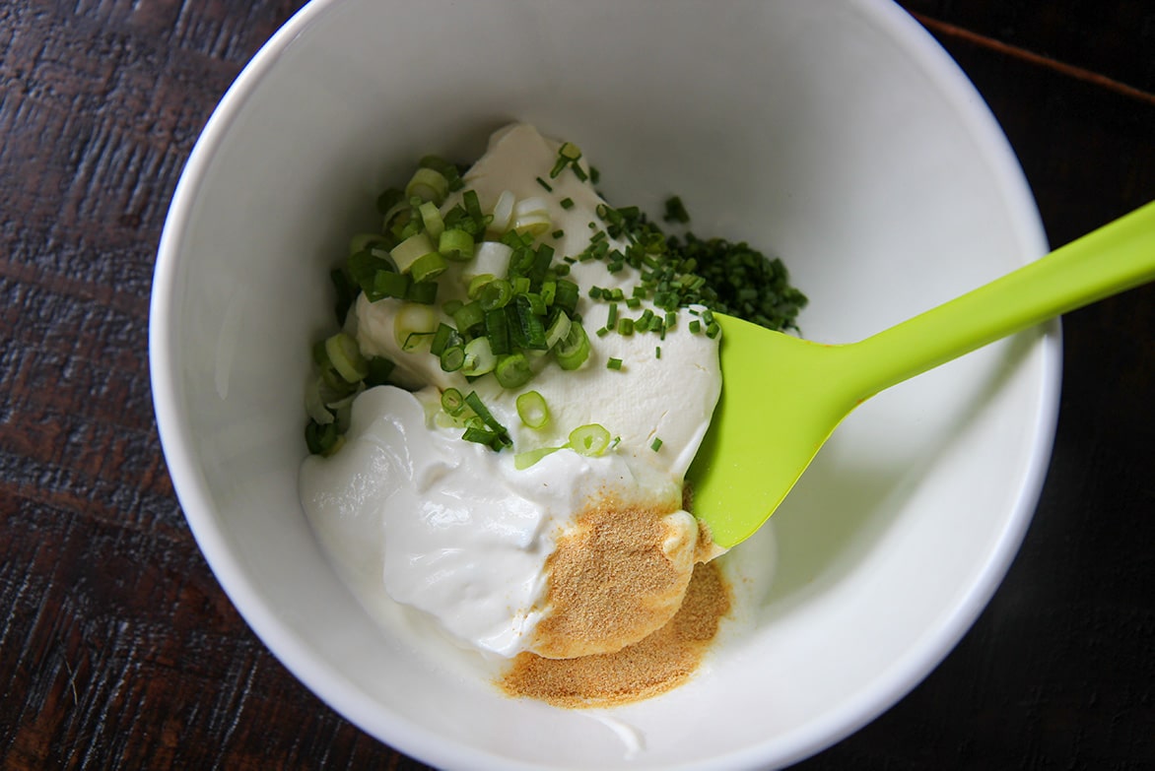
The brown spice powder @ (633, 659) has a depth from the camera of 12.3 in.
